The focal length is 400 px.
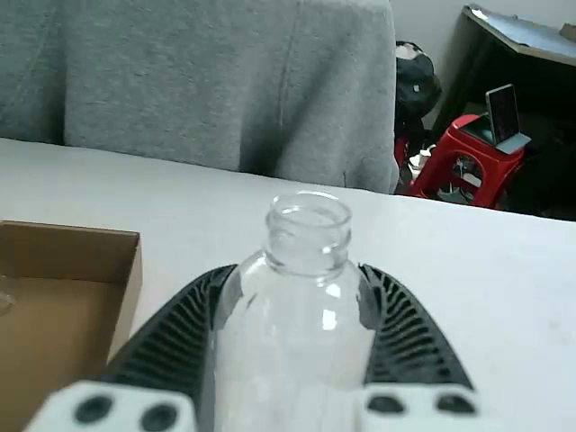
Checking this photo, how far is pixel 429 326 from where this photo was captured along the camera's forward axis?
0.322ft

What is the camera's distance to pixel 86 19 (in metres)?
0.343

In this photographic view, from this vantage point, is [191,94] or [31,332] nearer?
[31,332]

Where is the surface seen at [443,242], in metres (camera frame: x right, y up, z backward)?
(0.164, -0.029, -0.449)

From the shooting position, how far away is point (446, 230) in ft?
1.535

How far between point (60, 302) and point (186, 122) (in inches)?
7.98

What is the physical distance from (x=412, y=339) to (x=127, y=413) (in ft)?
0.200

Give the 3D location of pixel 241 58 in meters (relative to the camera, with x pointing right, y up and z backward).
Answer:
(-0.050, 0.148, -0.380)

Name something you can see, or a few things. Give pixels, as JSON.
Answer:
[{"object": "uncapped bottle", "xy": [306, 298]}]

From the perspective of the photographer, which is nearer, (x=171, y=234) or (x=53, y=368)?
(x=53, y=368)

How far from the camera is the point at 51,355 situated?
262 mm

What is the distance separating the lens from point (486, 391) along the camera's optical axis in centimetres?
31.4

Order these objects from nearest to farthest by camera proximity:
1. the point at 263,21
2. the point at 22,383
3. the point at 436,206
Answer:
the point at 22,383 → the point at 263,21 → the point at 436,206

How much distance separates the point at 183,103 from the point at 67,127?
4.96 inches

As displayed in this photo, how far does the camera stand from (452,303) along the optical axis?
0.379 meters

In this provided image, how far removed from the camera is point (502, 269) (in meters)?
0.437

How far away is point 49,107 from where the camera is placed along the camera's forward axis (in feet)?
1.353

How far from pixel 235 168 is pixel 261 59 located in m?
0.129
